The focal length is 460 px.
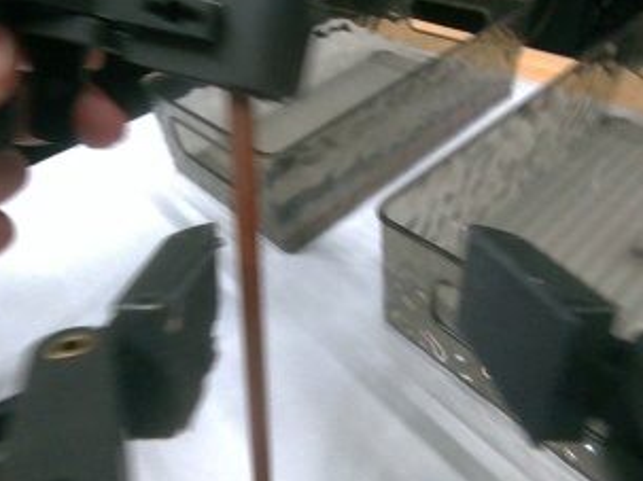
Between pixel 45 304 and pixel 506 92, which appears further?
pixel 506 92

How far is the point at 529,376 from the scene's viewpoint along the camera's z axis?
7.9 centimetres

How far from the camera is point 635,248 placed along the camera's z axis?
267 mm

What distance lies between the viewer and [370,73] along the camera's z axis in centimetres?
45.0

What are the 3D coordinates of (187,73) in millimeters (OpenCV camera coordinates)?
(-30, -37, 100)

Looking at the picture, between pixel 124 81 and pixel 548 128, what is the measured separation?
0.38 m

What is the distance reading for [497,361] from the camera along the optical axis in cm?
8.9

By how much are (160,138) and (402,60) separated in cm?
24.8

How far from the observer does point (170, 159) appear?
15.07 inches

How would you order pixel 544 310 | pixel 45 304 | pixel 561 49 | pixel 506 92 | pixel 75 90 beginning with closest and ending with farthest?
pixel 544 310
pixel 75 90
pixel 45 304
pixel 506 92
pixel 561 49

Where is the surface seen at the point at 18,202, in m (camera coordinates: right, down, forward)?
(-0.249, -0.031, 0.362)

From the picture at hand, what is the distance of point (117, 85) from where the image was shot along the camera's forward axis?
445 millimetres

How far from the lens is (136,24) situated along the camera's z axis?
9.7 centimetres

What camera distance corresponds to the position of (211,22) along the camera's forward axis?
0.10 meters

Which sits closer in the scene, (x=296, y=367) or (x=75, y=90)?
(x=75, y=90)

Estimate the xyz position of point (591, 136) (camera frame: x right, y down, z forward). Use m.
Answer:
(0.194, -0.075, 0.343)

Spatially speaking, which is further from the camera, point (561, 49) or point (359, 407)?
point (561, 49)

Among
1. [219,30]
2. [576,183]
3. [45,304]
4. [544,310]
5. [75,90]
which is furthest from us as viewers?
[576,183]

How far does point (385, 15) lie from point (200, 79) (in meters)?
0.41

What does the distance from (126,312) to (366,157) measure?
0.778 feet

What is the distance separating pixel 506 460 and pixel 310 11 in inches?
7.44

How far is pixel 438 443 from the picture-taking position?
204mm

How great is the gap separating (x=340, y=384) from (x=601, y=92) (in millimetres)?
266
